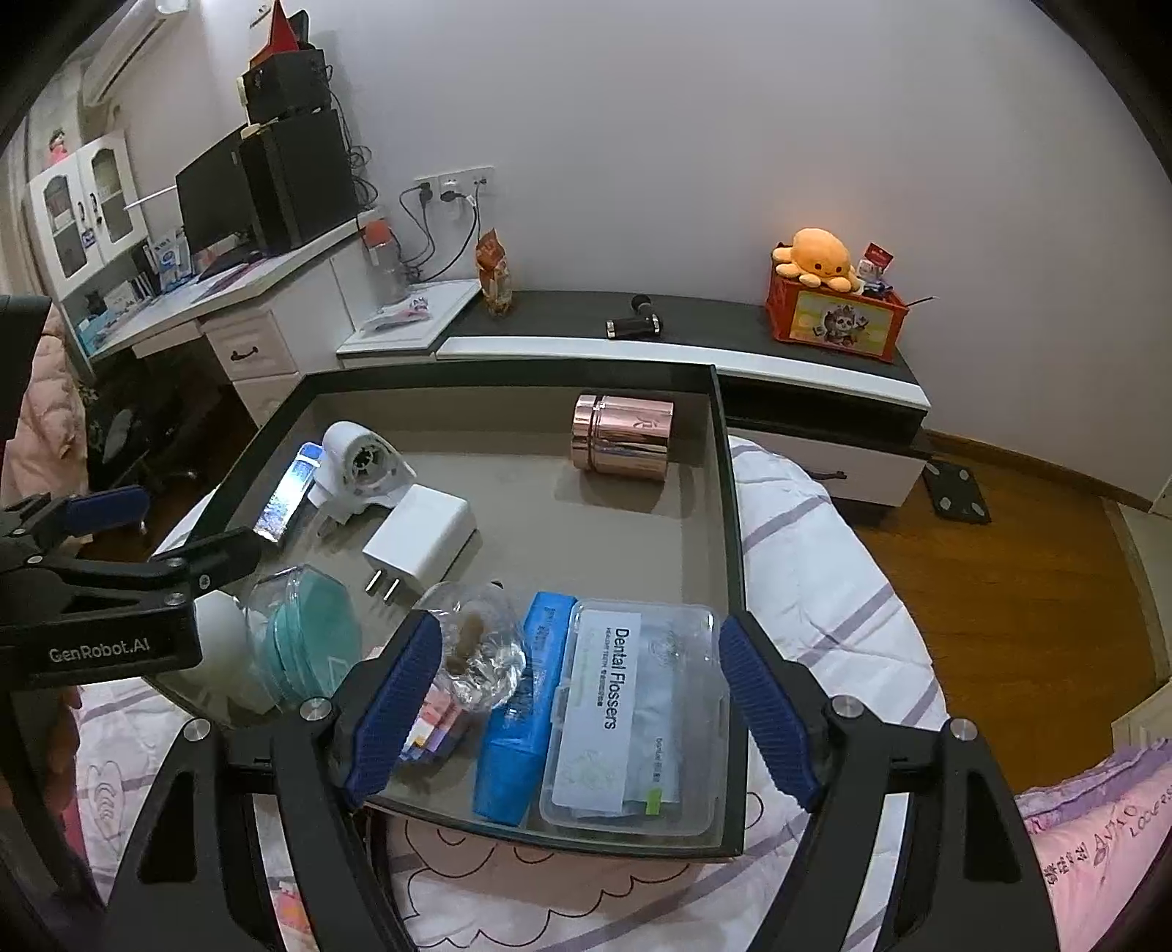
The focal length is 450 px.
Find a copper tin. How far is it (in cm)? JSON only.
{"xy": [620, 434], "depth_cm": 22.9}
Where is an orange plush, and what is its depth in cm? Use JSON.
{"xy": [815, 259], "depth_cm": 78.5}
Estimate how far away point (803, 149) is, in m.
0.731
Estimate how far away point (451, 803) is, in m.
0.148
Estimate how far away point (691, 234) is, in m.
0.986
